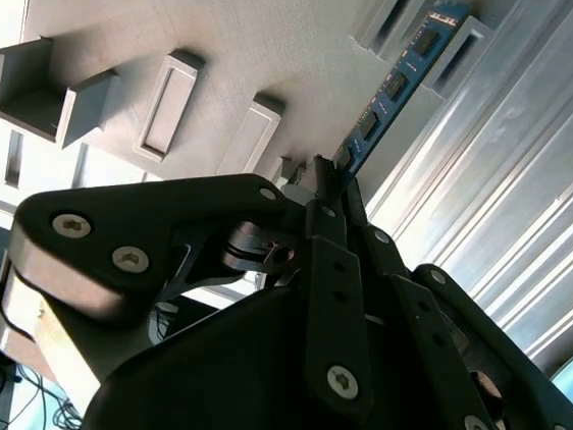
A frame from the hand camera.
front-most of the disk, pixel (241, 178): No disk in this image
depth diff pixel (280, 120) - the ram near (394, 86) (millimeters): 79
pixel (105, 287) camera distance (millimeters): 71
